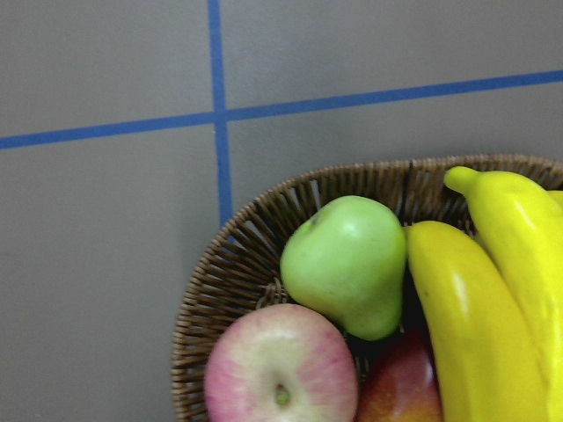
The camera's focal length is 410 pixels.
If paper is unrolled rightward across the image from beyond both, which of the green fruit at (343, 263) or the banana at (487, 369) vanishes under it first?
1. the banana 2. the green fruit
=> 2.
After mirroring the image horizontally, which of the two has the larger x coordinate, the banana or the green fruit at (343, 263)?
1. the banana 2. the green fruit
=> 2.
